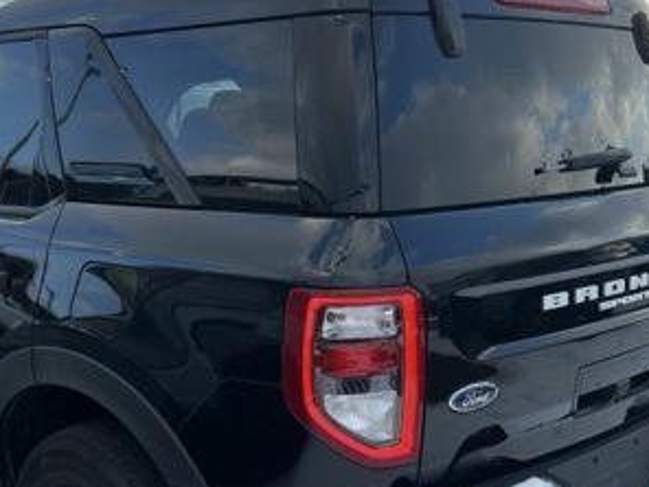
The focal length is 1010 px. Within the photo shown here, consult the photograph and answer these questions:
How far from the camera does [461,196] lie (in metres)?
2.25

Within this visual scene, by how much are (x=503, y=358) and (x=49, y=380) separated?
1123 mm

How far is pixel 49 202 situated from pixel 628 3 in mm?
1699

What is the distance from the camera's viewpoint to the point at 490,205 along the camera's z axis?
2298 millimetres

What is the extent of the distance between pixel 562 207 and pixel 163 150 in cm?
95

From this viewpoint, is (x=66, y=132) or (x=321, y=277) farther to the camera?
(x=66, y=132)

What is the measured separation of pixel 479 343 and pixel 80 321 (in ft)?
3.13

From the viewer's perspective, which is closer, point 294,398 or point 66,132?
point 294,398

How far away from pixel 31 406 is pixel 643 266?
1.65 m

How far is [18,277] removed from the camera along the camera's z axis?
8.56ft

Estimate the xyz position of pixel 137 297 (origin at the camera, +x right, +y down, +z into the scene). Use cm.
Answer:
(-43, 12, 229)

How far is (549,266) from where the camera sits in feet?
7.60

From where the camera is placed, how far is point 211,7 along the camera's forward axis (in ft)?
7.80

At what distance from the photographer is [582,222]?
2464 millimetres

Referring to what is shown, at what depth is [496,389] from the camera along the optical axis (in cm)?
219

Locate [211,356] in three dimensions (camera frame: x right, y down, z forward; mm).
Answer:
(-240, 239, 2132)

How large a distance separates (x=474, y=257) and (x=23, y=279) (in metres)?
1.18

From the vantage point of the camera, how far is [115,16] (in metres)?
2.59

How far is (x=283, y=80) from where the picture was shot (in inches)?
86.9

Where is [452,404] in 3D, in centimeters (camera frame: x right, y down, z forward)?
(27, 33, 210)
